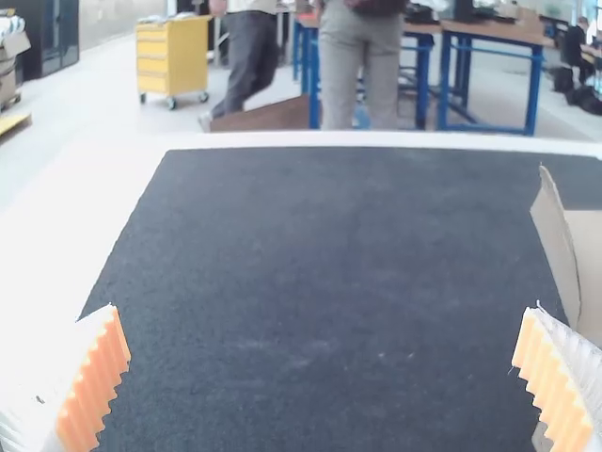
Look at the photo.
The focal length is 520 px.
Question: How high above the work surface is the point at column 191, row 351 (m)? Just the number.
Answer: 0.000

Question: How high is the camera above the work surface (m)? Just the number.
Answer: 0.283

